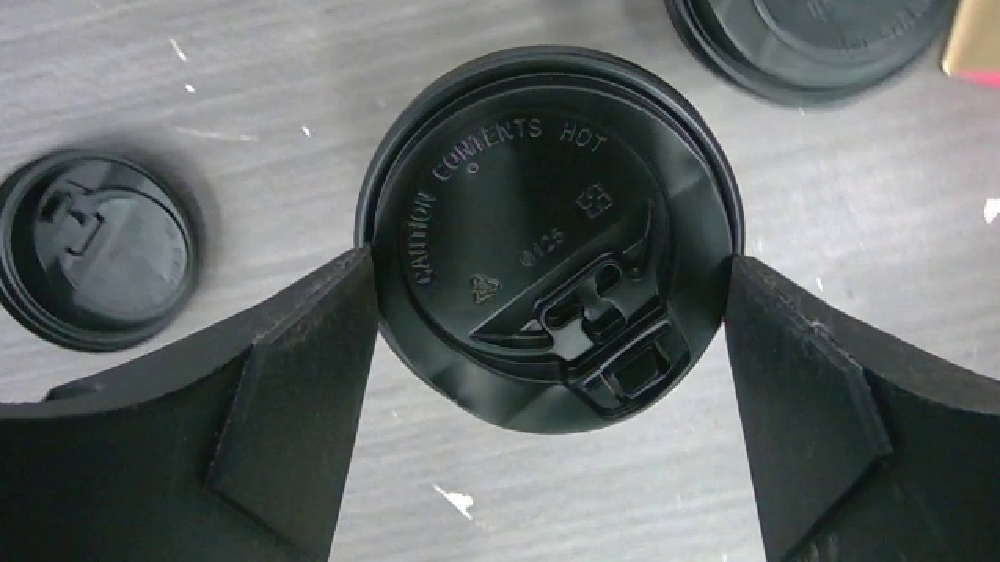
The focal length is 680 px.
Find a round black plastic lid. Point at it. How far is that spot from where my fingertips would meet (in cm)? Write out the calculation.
Where the fingertips would meet: at (549, 270), depth ≈ 14.9 cm
Round black plastic lid: at (91, 256), depth ≈ 30.7 cm
Forward = object depth - fingertip depth = 30.7 - 14.9 = 15.8 cm
Right of the fingertips ≈ -21.1 cm
Down from the fingertips ≈ 1.3 cm
Distance = √(forward² + right² + down²) = √(15.8² + (-21.1)² + 1.3²) = 26.4 cm
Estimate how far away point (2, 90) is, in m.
0.305
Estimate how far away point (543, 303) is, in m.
0.146
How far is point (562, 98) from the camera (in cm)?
13.9
